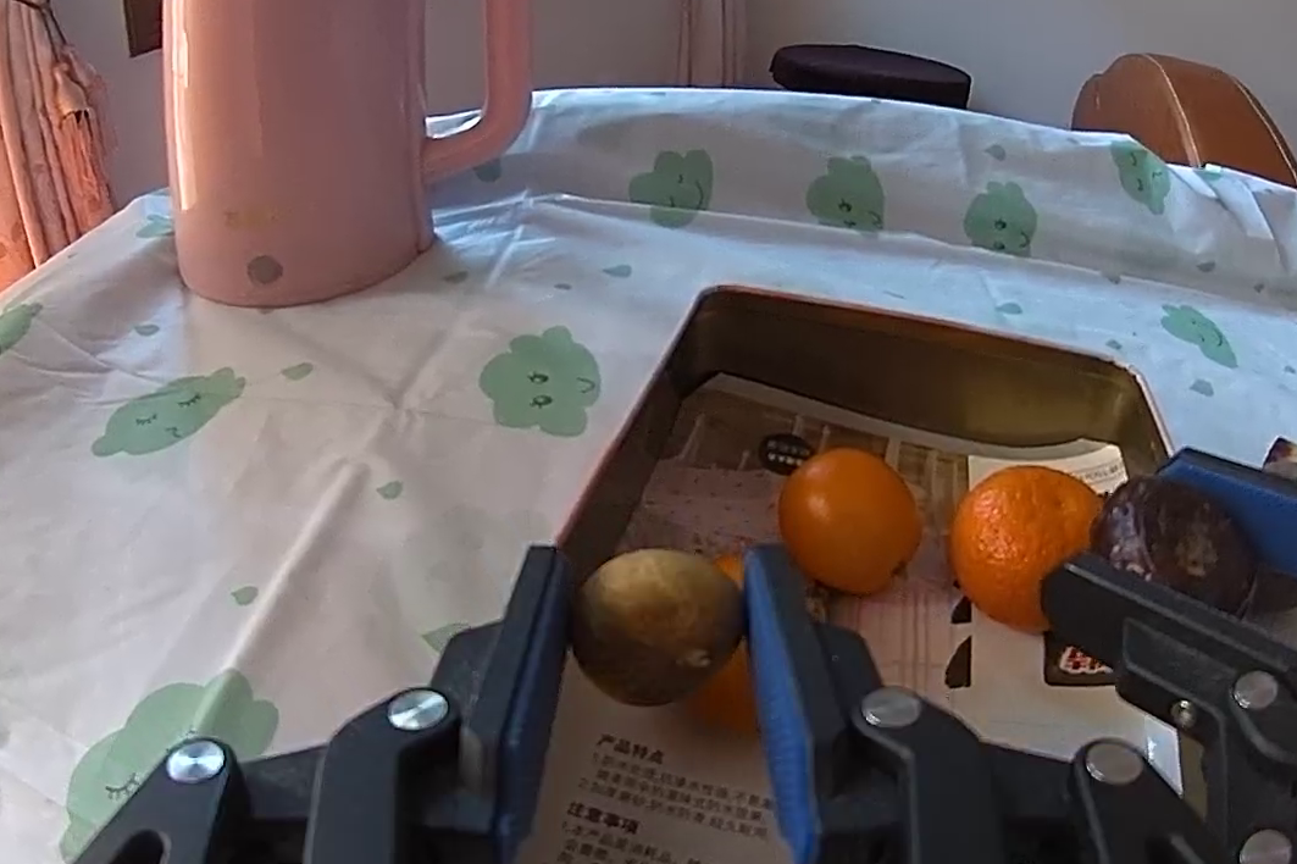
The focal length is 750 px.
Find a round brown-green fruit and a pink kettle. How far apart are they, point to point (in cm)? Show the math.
Round brown-green fruit: pixel (659, 621), depth ≈ 10.8 cm
Pink kettle: pixel (306, 159), depth ≈ 29.8 cm
Difference in the image plane ≈ 20.7 cm
Depth difference = 29.8 - 10.8 = 19.0 cm
Straight-line distance = sqrt(difference in the image plane^2 + depth difference^2) = sqrt(20.7^2 + 19.0^2) = 28.1 cm
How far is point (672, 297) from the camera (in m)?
0.330
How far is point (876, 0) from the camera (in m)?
2.185
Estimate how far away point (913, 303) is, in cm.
32.6
